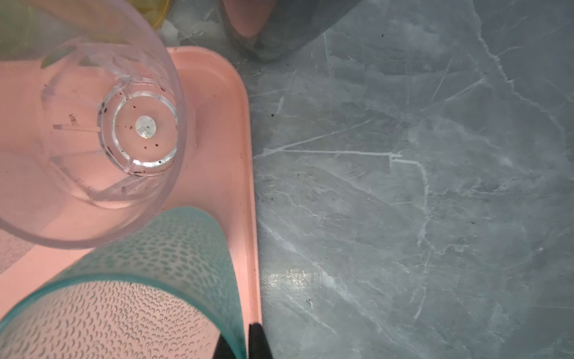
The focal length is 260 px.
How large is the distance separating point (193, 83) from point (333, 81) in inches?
3.71

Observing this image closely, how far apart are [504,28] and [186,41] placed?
0.215 meters

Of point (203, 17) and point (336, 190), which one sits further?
point (336, 190)

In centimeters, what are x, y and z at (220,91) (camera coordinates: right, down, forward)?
(-4.5, -5.4, 16.7)

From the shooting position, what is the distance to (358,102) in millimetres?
191

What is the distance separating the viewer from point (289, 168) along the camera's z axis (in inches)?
7.41

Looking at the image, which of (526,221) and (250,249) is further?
(526,221)

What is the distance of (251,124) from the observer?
0.586 feet

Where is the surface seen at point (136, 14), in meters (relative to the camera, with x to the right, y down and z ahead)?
(-0.048, -0.049, 0.077)

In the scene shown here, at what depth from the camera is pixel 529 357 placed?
0.825ft

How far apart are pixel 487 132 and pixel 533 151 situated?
3.9 centimetres

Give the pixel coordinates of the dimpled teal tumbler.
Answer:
(166,246)

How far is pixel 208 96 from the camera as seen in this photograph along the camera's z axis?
167 mm

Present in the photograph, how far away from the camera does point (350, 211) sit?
202 millimetres

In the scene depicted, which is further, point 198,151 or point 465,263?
point 465,263

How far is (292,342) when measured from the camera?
0.684 ft

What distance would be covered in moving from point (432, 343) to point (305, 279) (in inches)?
4.88

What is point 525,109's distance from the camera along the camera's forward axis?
0.708 ft
